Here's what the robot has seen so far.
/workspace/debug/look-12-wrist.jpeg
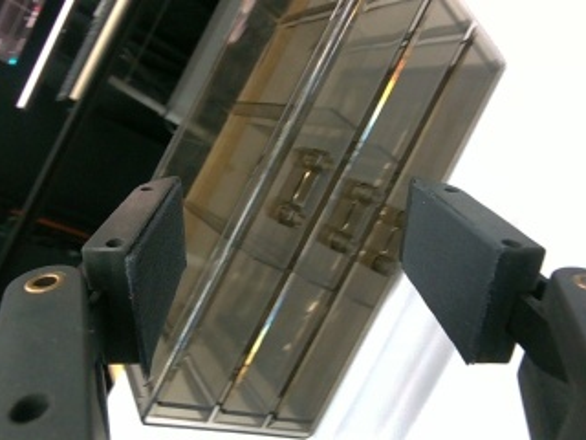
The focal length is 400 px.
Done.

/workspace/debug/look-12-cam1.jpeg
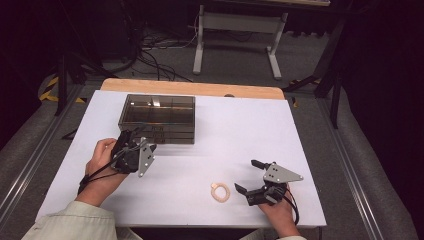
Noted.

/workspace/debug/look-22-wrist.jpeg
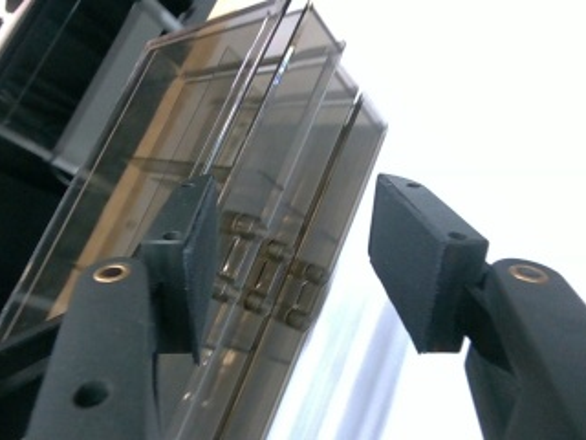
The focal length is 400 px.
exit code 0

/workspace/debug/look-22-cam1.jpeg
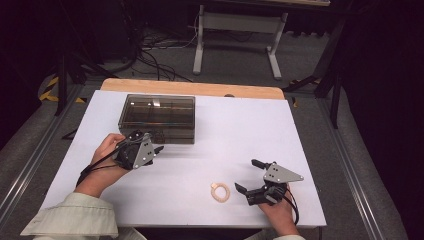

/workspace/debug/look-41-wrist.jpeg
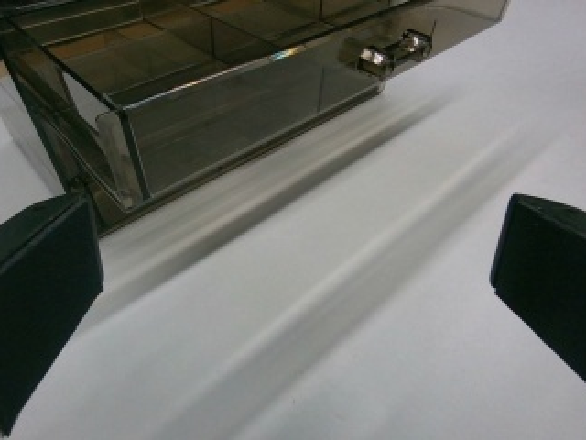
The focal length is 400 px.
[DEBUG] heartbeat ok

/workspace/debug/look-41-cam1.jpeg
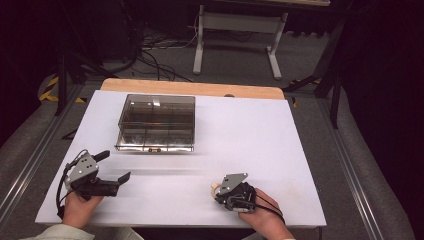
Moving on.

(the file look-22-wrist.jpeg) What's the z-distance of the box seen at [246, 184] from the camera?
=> Roughly 6.9 inches
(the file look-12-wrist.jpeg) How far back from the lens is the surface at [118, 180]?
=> Roughly 68.1 inches
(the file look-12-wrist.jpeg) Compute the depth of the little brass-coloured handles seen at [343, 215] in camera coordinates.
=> Roughly 7.6 inches
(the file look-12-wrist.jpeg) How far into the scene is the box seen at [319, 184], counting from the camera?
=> Roughly 7.1 inches
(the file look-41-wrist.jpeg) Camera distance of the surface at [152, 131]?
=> Roughly 4.1 inches
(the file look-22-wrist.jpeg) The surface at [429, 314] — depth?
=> Roughly 3.4 inches
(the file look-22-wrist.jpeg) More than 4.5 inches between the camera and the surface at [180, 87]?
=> Yes
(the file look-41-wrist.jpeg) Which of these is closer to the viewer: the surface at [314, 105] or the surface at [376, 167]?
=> The surface at [314, 105]
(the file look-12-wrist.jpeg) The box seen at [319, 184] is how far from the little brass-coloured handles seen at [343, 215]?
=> Roughly 0.9 inches
